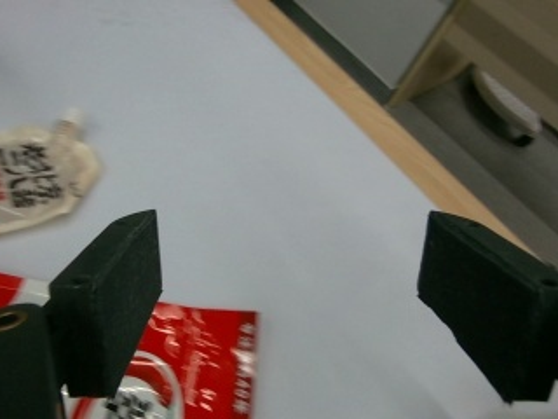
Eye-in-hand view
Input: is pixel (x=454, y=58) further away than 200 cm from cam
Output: no
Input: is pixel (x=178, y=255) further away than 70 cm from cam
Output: no
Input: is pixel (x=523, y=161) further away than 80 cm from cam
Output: yes
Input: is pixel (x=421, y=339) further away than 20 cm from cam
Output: yes
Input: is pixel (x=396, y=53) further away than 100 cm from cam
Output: yes
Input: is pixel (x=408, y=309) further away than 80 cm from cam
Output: no
